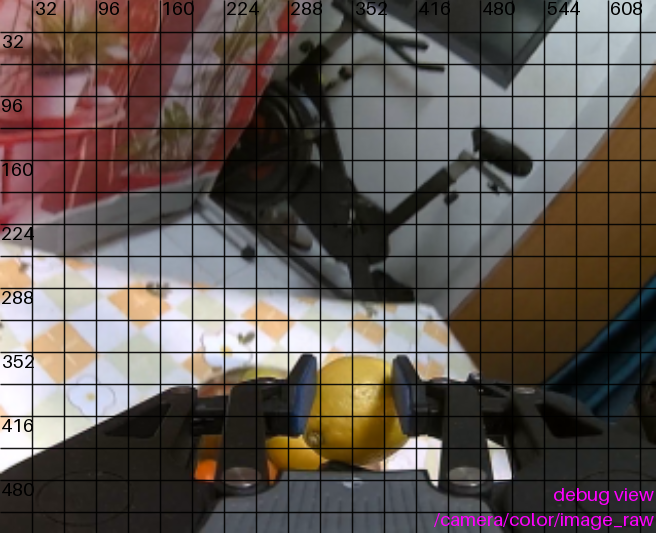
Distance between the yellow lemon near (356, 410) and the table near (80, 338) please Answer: 28.7 centimetres
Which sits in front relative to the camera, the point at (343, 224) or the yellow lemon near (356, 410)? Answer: the yellow lemon near (356, 410)
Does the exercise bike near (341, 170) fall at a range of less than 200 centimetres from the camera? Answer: yep
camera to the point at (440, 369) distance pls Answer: 55.4 centimetres
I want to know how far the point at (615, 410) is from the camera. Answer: 62.2 centimetres
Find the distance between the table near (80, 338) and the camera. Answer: 29.8 centimetres
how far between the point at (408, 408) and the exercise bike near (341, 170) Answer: 117.2 centimetres
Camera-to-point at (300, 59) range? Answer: 117.5 centimetres
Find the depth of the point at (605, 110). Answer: 100.4 centimetres
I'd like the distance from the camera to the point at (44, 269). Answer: 32.6 centimetres
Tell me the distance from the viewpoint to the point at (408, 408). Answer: 11.0 centimetres
